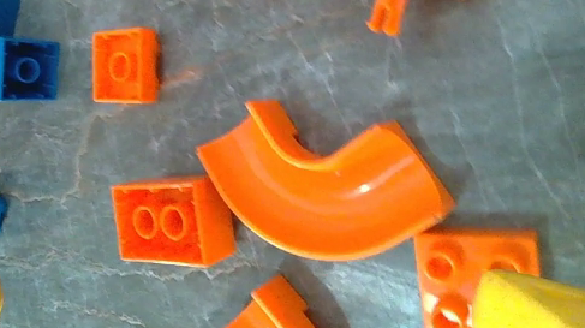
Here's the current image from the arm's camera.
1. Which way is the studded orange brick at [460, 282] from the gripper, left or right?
Right, I think.
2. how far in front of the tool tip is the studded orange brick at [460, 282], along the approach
It's 30 mm.
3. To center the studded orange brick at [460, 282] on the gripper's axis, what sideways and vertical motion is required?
Move the gripper 63 mm right and 28 mm down.
